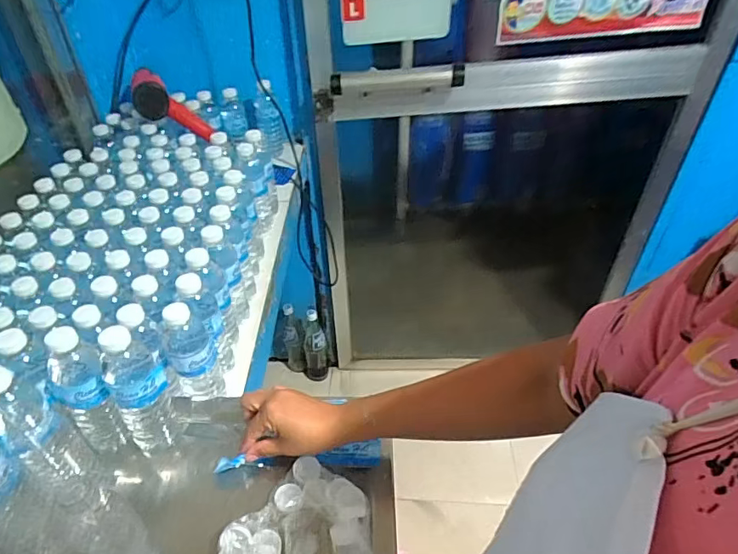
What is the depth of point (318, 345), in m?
1.653
